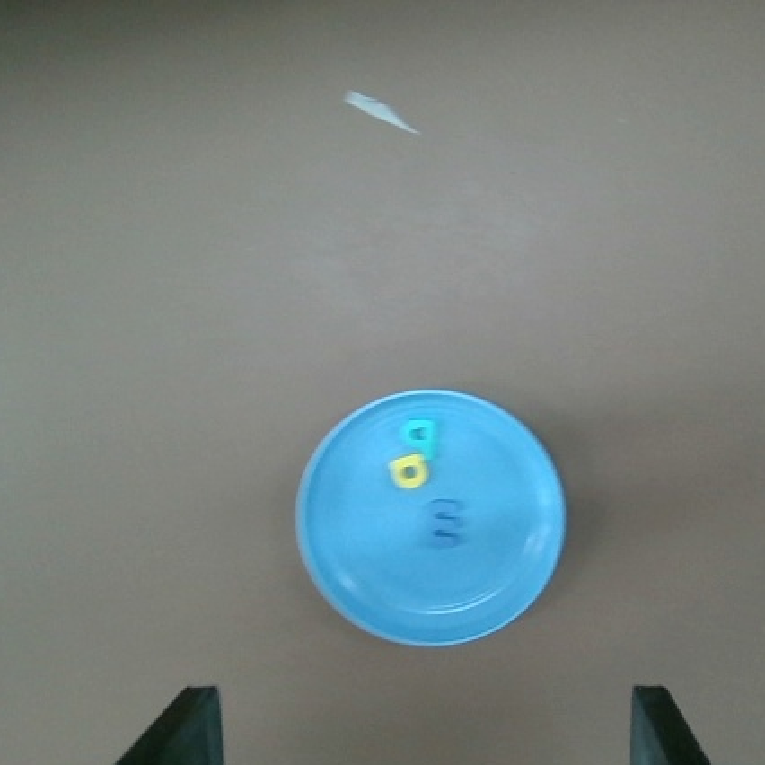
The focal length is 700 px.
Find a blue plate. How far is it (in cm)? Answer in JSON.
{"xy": [433, 546], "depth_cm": 54.0}
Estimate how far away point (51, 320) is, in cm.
51.5
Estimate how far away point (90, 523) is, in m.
0.540
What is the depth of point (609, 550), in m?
0.551
